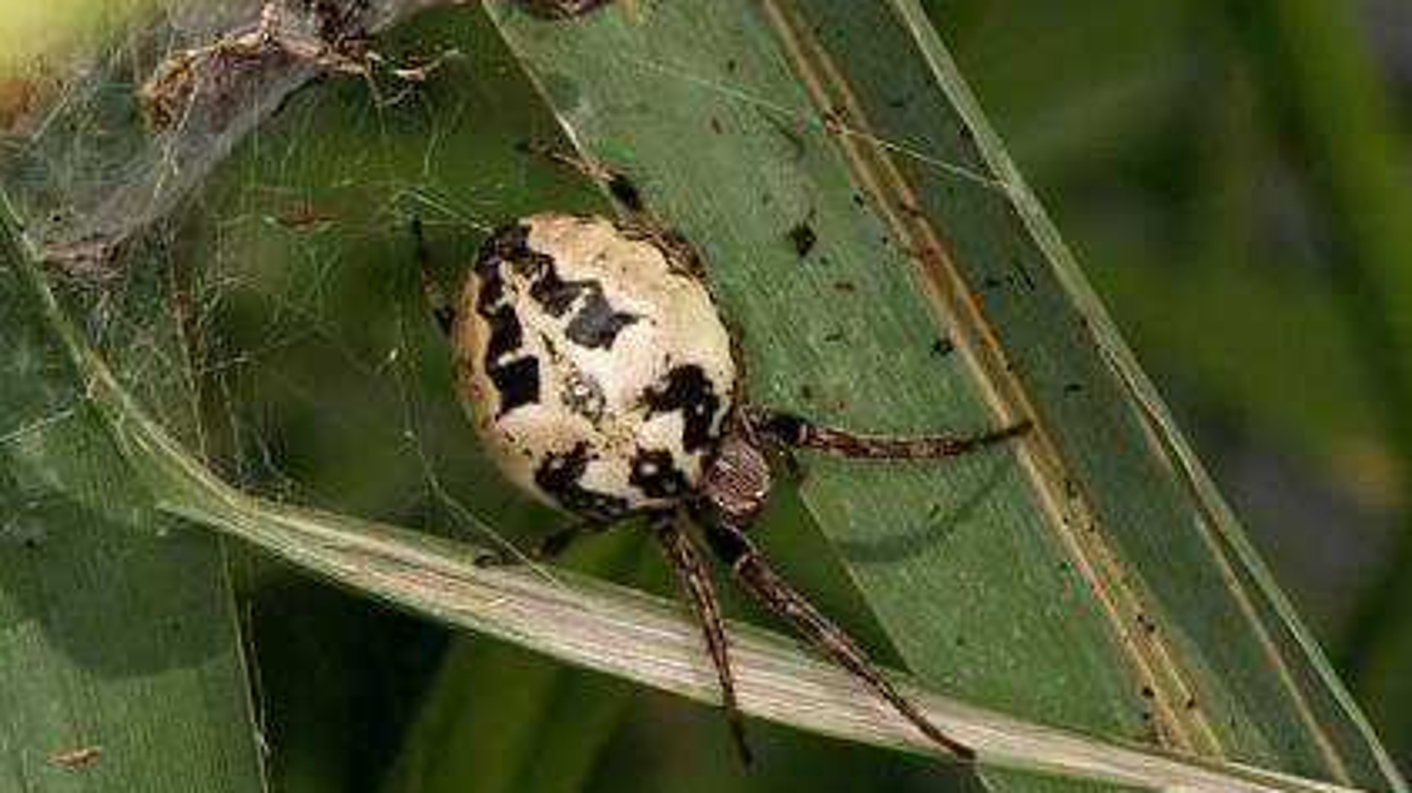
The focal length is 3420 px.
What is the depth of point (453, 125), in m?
0.121
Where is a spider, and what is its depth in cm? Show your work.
Position in the image: (640, 413)
Opposite edges: (419, 225), (955, 754)
Apparent size = √((955 - 419)² + (754 - 225)²) = 753 px
Real size ≈ 2.5 cm
Distance from the camera = focal length × real size / apparent size = 3420 × 2.5 / 753 = 11.4 cm
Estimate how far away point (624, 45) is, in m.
0.100
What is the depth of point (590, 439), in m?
0.112
